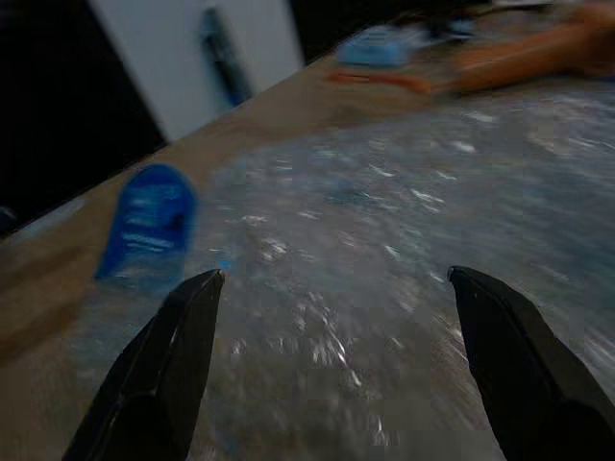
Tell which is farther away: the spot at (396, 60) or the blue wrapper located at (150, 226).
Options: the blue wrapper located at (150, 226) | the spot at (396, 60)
the spot at (396, 60)
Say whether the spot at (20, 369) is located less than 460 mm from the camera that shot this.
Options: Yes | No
Yes
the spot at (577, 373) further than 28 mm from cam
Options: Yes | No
Yes
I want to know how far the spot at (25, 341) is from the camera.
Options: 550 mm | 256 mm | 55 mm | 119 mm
256 mm
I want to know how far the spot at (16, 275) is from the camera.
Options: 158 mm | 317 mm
317 mm
